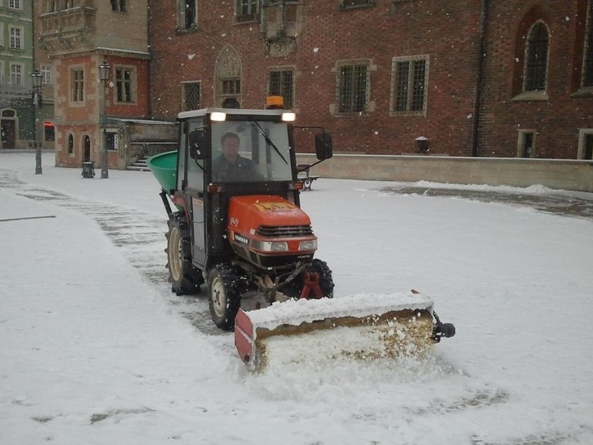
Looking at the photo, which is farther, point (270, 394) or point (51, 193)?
point (51, 193)

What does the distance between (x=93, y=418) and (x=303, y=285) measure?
2.17m

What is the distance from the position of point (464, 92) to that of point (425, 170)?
10.3ft

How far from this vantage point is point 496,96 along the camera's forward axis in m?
20.3

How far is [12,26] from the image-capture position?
49400 millimetres

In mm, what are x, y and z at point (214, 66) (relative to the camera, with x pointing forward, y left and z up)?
(27834, 3958, 7541)

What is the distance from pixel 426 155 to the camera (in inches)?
843

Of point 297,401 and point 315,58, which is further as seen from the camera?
point 315,58

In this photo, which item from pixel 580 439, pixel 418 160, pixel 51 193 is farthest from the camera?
pixel 418 160

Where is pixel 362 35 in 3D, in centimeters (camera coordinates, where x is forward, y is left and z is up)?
(2314, -264, 751)

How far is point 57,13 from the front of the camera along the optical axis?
28056mm

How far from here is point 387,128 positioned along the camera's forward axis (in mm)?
22817

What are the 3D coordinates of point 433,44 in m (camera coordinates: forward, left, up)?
(21.38, -5.08, 6.60)

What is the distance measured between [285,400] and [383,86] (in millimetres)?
20308

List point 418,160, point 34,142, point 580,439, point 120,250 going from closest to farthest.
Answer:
point 580,439 < point 120,250 < point 418,160 < point 34,142

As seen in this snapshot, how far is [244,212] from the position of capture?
5.27m

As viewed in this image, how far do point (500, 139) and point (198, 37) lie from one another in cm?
1571

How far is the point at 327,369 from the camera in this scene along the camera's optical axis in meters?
4.22

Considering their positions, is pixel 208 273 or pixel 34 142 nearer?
pixel 208 273

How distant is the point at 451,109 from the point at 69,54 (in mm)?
19020

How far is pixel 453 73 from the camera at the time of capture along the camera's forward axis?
2106 cm

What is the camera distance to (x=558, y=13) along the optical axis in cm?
1900

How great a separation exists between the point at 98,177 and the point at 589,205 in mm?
17492
